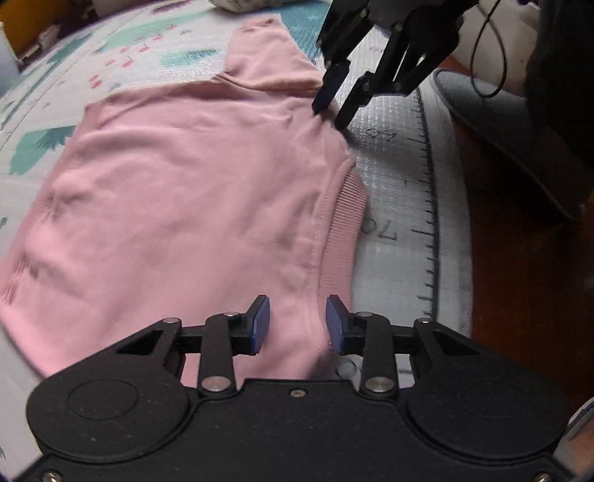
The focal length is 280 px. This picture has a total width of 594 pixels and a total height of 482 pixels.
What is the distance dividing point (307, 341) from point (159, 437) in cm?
12.0

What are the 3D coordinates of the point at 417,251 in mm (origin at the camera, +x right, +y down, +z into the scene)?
(84, 8, 185)

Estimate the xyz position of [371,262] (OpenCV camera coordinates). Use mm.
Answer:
(48, 15, 182)

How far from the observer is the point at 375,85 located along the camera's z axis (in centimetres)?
19.3

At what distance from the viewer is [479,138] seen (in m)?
0.239

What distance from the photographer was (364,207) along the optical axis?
19.7 centimetres

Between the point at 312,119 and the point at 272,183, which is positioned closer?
the point at 272,183

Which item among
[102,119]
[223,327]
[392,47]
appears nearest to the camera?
[223,327]

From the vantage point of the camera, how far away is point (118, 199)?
0.664 feet

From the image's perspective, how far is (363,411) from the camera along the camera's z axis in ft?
0.168

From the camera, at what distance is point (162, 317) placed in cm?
15.9

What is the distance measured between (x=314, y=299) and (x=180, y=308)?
8.6cm

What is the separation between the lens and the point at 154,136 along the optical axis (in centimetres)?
23.4

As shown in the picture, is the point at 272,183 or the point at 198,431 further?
the point at 272,183

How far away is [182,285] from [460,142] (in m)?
0.283

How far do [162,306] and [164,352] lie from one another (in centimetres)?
10.6

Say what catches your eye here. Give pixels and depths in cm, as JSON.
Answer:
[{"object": "pink sweatshirt", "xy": [186, 192], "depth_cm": 20.3}, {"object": "play mat", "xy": [394, 177], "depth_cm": 21.4}]

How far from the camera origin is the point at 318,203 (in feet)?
0.654
